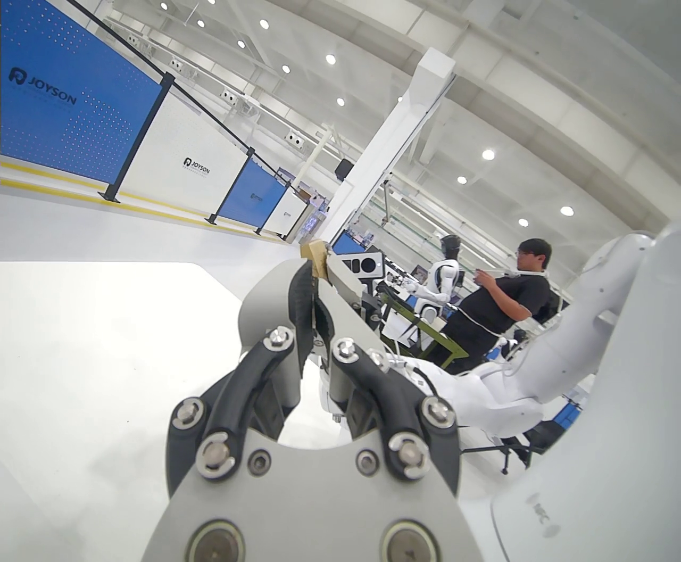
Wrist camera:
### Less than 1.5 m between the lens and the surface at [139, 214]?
nope

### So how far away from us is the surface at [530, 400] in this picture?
approximately 0.40 m

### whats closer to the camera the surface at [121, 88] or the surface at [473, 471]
the surface at [121, 88]

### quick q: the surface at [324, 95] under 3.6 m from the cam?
nope

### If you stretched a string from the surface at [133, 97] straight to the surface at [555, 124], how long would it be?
approximately 4.37 m

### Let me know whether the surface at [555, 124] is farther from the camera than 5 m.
nope

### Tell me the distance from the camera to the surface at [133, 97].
approximately 1.81 m

